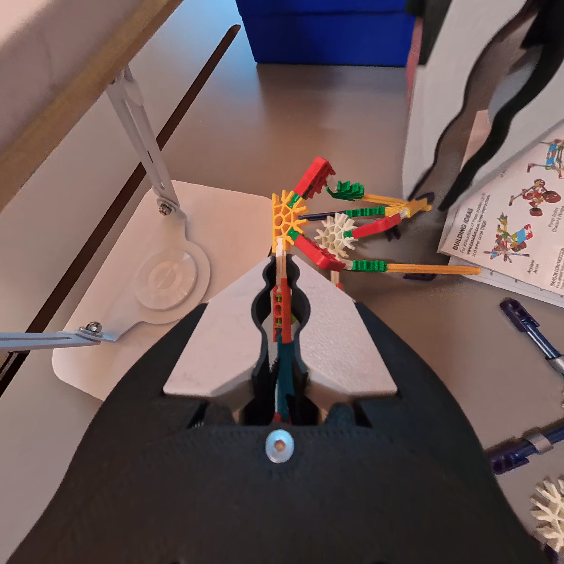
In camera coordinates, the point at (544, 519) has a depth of 0.134 meters.
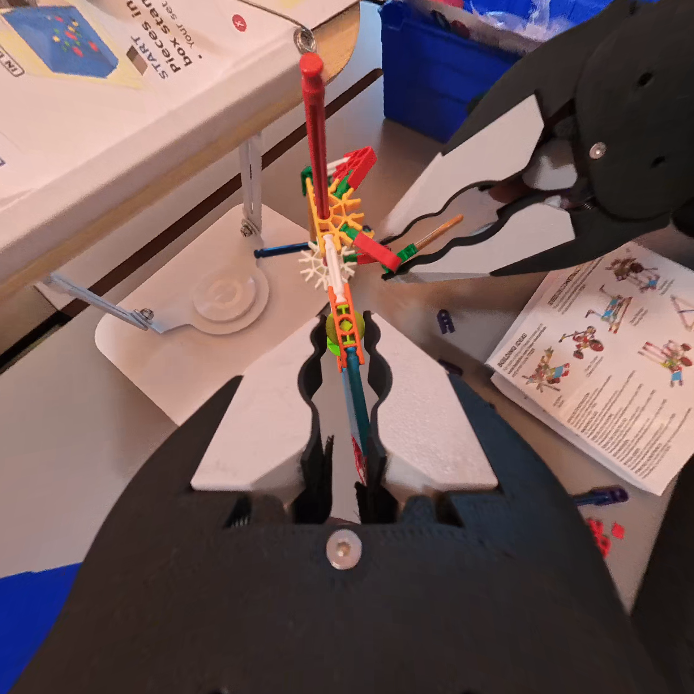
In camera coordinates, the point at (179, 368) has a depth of 0.267 meters.
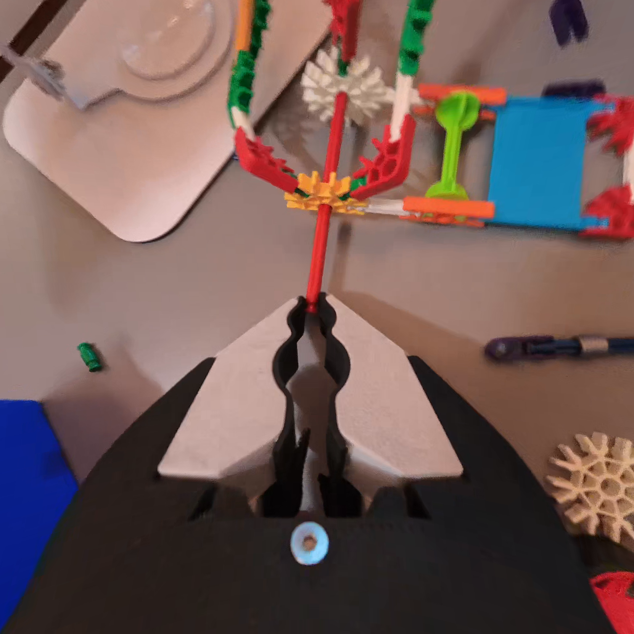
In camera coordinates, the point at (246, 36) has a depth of 0.132 meters.
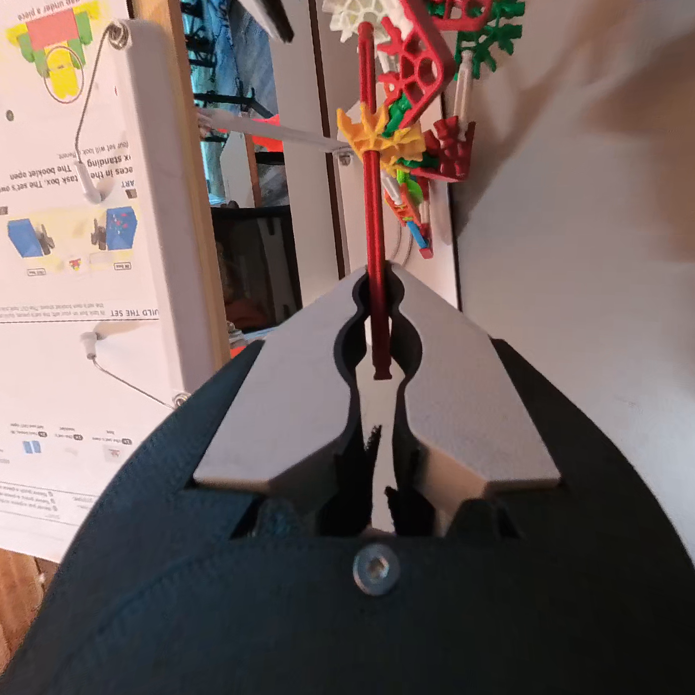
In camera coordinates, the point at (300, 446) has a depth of 0.072 meters.
